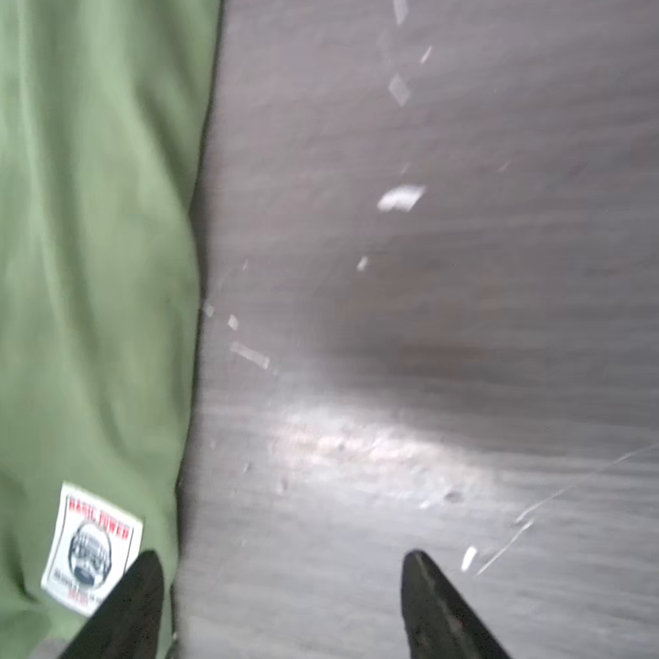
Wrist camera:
**Question:** sideways move needed to align with the sewn label? [centimeters] Reply in plain English.
**Answer:** About 8.5cm to the left.

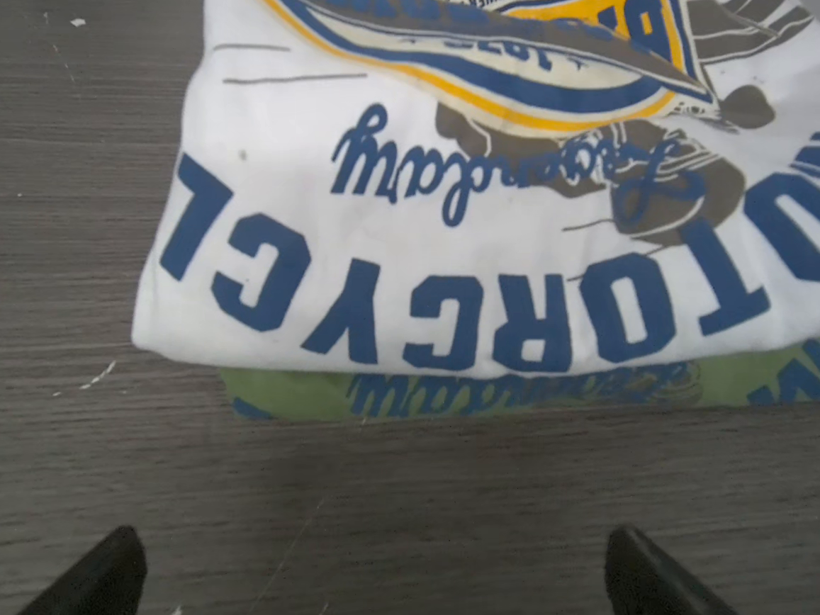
**Question:** sideways move needed to align with the white cloth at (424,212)? [centimeters] Reply in plain English.
**Answer:** About 1.2cm to the right.

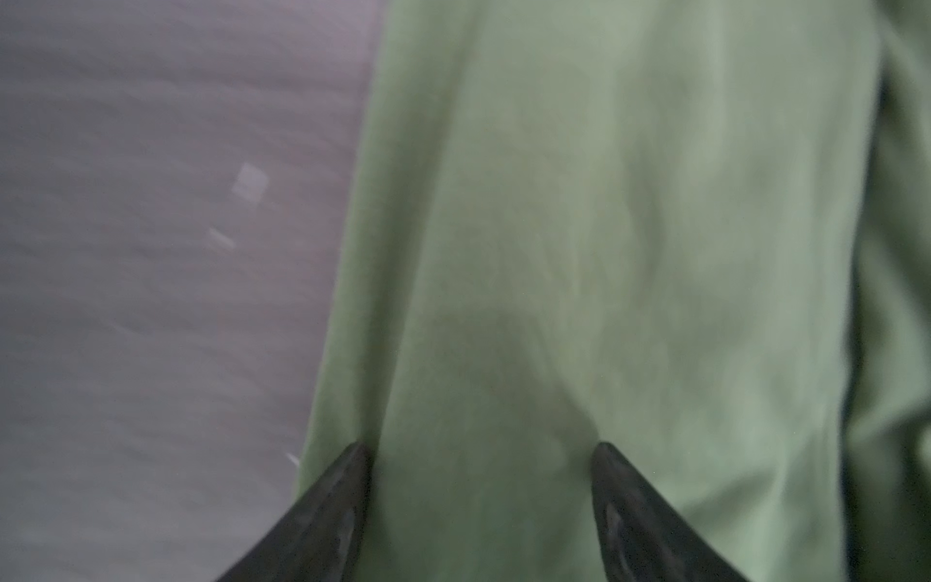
**Question:** sideways move needed to align with the green fabric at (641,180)? [centimeters] Reply in plain English.
**Answer:** About 5.1cm to the right.

